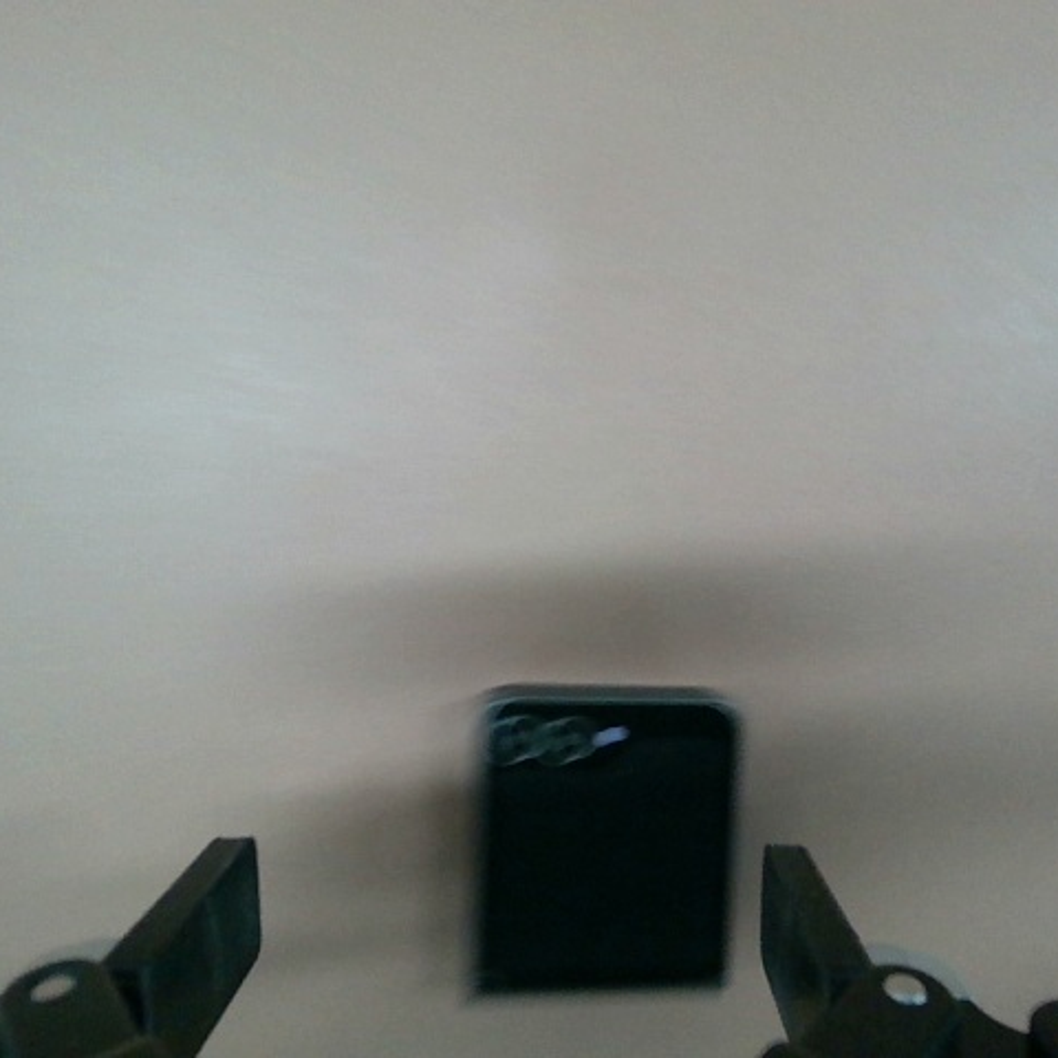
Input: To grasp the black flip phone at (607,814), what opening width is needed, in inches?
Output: 2.7 in
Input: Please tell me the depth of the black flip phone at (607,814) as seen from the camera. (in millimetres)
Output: 227 mm
